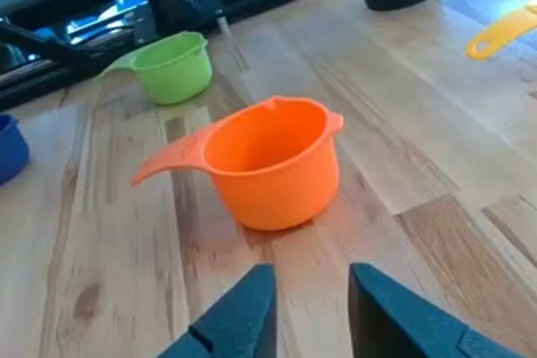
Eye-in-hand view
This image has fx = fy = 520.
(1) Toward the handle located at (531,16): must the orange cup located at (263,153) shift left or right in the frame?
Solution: right
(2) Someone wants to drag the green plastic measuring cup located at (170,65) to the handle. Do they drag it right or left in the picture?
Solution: right
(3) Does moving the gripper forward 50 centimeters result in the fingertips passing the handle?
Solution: yes
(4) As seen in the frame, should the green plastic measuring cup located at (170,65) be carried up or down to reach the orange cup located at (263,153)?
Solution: down
